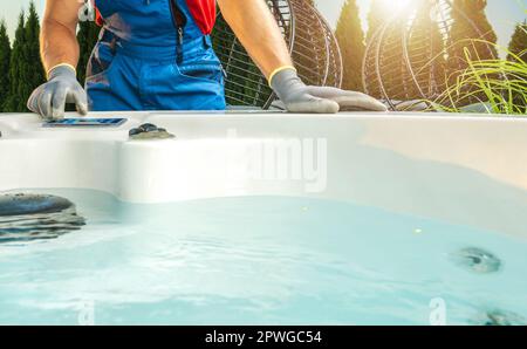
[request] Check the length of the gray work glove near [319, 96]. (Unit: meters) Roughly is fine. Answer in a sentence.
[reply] A ruler laid along the gray work glove near [319, 96] would read about 0.2 metres.
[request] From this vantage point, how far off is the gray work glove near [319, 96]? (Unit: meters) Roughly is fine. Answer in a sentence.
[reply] The depth of the gray work glove near [319, 96] is 1.9 metres.
